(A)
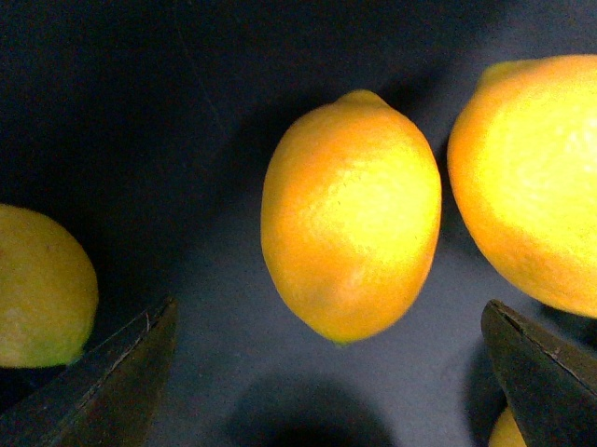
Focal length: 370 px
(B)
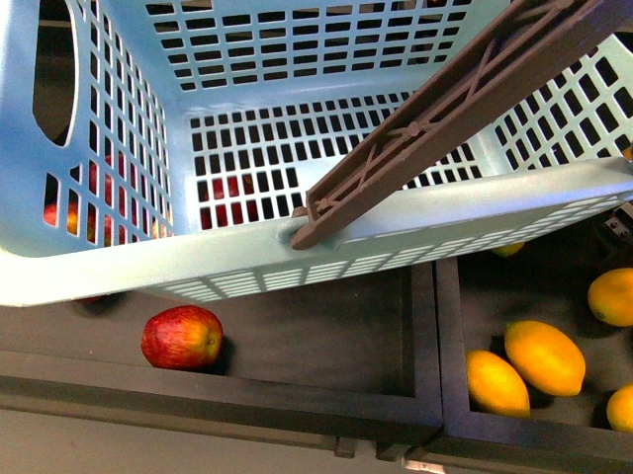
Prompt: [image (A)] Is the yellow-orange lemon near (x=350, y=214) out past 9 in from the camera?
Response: nope

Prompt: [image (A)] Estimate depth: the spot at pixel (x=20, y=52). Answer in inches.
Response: 7.2 in

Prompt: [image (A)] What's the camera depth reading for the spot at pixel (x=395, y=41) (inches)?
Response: 5.9 in

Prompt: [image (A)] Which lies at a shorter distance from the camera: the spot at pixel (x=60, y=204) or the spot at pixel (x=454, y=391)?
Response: the spot at pixel (x=454, y=391)

